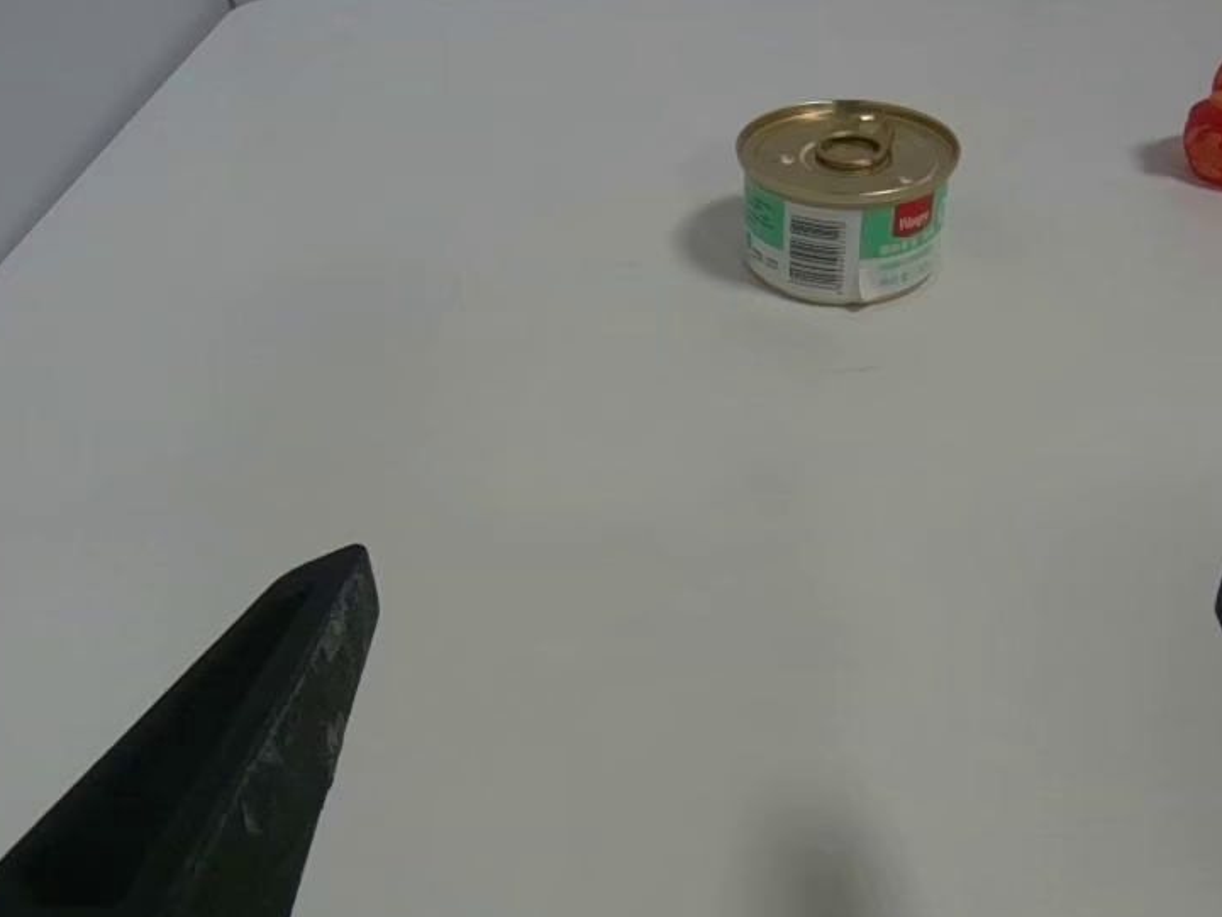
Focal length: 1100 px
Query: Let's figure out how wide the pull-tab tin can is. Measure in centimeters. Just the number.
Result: 6.0
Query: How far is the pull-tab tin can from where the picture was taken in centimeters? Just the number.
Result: 31.5
